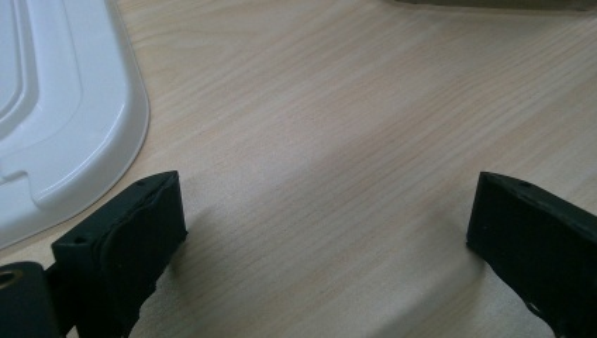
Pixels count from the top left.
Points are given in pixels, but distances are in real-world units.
Prompt: how far between pixel 393,85 and pixel 365,61
Response: Somewhere around 0.7 inches.

Prompt: what is distance of pixel 554,193 to the camera
Response: Approximately 4.2 inches.

Prompt: Depth comparison between pixel 30,21 and pixel 538,228: which is farther?
Response: That would be pixel 30,21.

Prompt: How far into the scene is pixel 365,61, counting from the camera?
Response: Roughly 5.2 inches.

Prompt: Quick one: depth of pixel 393,85?
Response: Its depth is about 5.0 inches.

